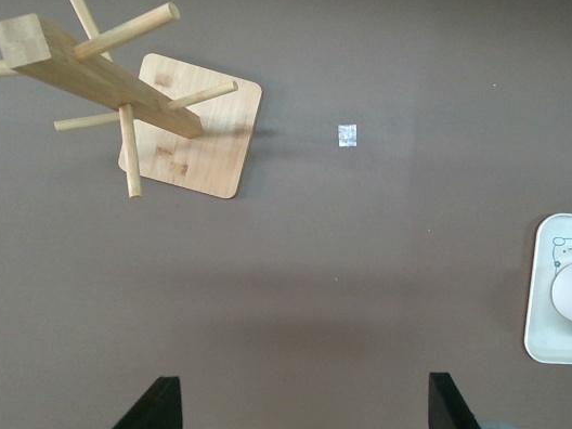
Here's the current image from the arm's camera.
lateral offset of the wooden peg at <127, 118> from the gripper fingers? Use meters. Positive means right.
-0.16
How deep is the wooden peg at <127, 118> relative to the fingertips, in the gripper's pointing direction? Use meters.
0.19
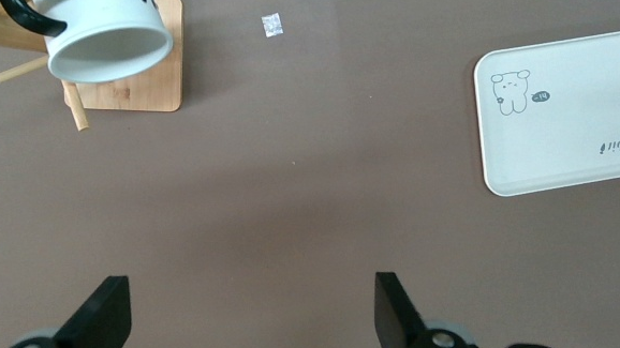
lateral offset of the cup from the gripper fingers? Use meters. Positive means right.
-0.11
How deep is the cup relative to the fingertips, in the gripper's pointing direction? Use meters.
0.13
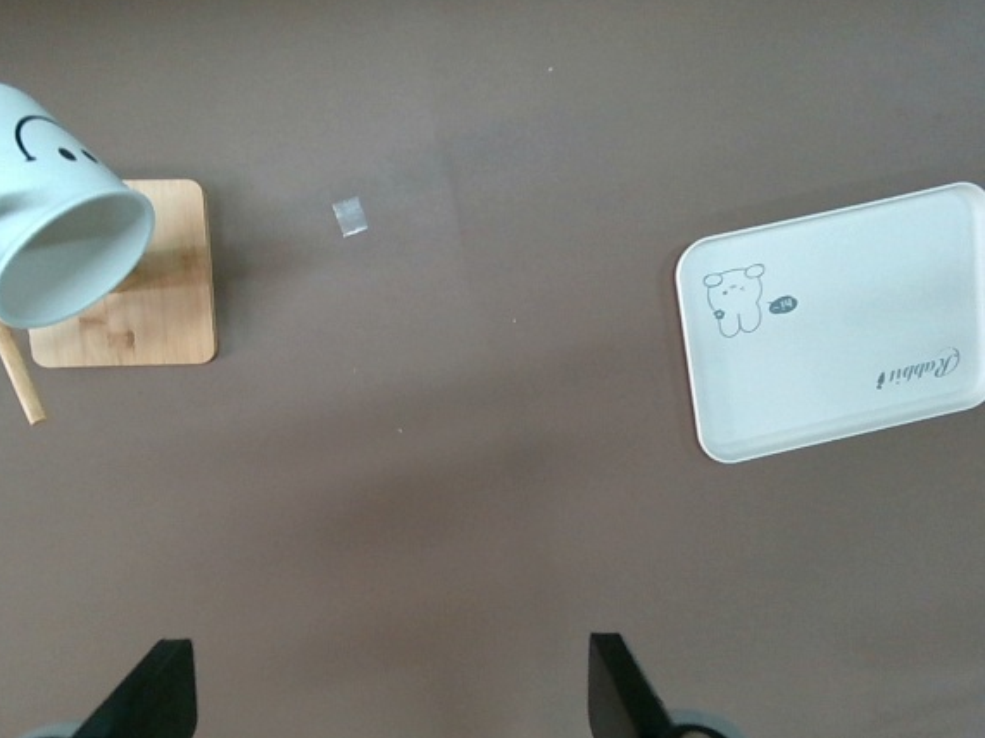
lateral offset of the cup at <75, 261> from the gripper fingers? Use meters. Use signs: + is right.
-0.19
How deep is the cup relative to the fingertips, in the gripper's pointing direction? Use meters.
0.21
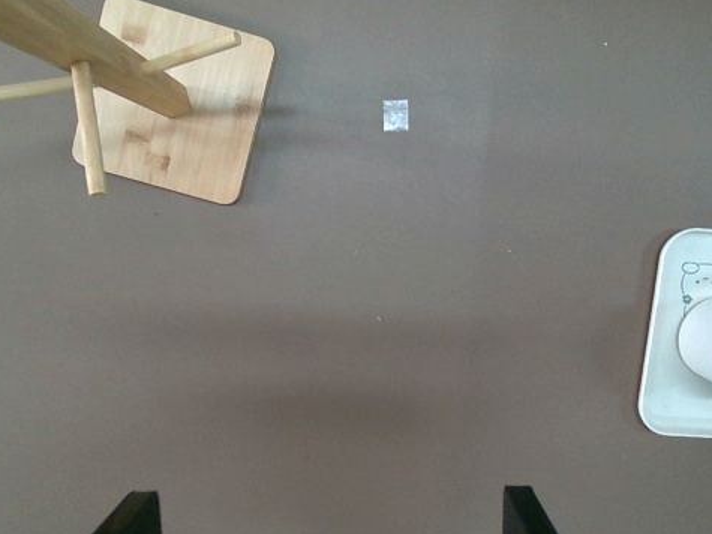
lateral offset of the wooden peg at <78, 69> from the gripper fingers? Use meters. Positive means right.
-0.16
How deep is the wooden peg at <78, 69> relative to the fingertips, in the gripper's pointing direction? Use meters.
0.18
